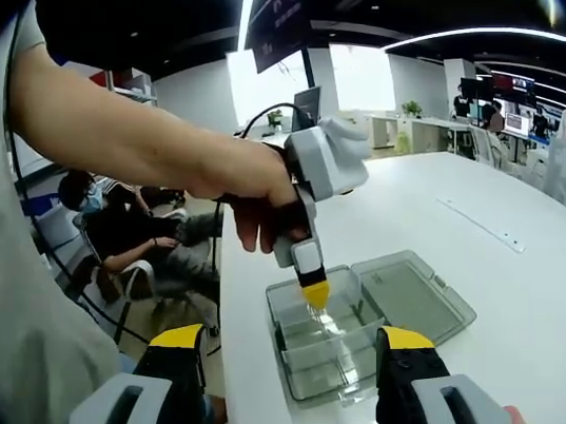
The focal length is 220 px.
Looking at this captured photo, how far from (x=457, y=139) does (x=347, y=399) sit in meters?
4.473

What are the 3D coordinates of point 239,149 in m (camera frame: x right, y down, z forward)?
(-0.034, -0.051, 0.172)

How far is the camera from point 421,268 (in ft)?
0.925

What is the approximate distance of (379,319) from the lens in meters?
0.215

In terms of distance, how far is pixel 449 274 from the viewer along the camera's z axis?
0.278 meters

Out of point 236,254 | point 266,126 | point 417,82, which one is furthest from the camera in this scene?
point 417,82

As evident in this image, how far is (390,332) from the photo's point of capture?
0.086m

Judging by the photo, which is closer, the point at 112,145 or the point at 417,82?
the point at 112,145

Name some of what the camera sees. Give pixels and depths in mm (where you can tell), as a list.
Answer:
- divider (330, 346): 197 mm
- box (293, 380): 193 mm
- white table (520, 322)

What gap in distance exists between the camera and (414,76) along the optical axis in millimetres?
4020

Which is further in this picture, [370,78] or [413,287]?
[370,78]

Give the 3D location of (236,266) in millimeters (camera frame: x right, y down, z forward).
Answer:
(-89, 103, 410)

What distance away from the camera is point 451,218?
420 millimetres

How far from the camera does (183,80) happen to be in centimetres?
361.9

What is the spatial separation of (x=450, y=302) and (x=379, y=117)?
15.083ft

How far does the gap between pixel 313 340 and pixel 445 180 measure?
2.334 feet

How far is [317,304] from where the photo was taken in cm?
22.3

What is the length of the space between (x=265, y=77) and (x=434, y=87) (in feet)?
14.111
